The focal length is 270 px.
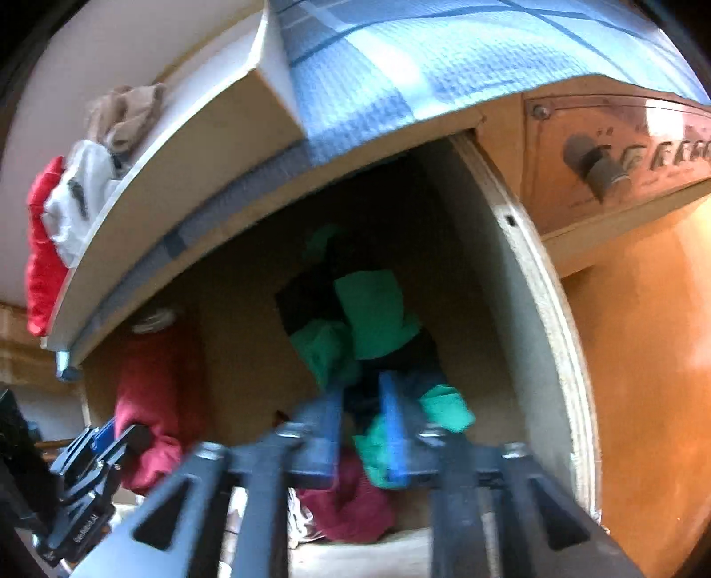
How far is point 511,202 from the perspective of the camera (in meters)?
0.076

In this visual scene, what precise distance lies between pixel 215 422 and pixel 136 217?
0.600 ft

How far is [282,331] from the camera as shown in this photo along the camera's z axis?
0.180m

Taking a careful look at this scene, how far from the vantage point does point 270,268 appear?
192mm

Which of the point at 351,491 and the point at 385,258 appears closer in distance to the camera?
the point at 351,491

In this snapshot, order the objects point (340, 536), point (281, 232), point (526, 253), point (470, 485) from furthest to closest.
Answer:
point (281, 232)
point (340, 536)
point (526, 253)
point (470, 485)

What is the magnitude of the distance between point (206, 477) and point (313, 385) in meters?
0.114

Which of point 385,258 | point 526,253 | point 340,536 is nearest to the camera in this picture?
point 526,253

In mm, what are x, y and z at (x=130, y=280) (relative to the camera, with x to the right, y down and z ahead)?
(-102, -11, 90)

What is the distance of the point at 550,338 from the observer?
6.8 centimetres

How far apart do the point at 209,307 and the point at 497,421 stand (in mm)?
227

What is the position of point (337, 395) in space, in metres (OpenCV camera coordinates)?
(-0.008, 0.037, 0.107)

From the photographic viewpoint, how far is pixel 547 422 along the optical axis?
3.25 inches

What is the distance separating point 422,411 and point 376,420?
2.3cm

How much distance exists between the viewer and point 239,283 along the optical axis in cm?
20.0

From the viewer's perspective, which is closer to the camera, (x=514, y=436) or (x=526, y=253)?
(x=526, y=253)

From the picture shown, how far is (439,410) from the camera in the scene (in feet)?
0.314

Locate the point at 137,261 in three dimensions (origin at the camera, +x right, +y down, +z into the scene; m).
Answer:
(-0.091, -0.018, 0.085)

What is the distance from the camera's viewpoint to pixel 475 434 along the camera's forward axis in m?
0.129

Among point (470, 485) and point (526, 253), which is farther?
point (526, 253)

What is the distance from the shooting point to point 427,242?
0.518 feet

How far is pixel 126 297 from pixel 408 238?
0.526 ft
